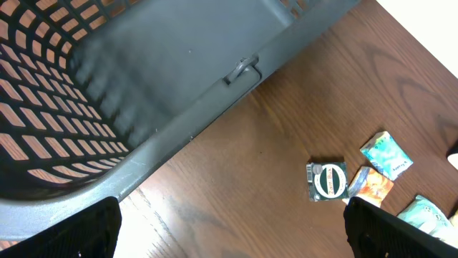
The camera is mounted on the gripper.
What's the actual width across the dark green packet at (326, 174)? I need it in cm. 6.5 cm
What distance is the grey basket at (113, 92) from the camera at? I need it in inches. 14.6 in
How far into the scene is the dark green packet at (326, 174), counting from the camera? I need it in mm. 390 mm
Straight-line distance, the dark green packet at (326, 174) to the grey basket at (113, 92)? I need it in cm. 37.5 cm
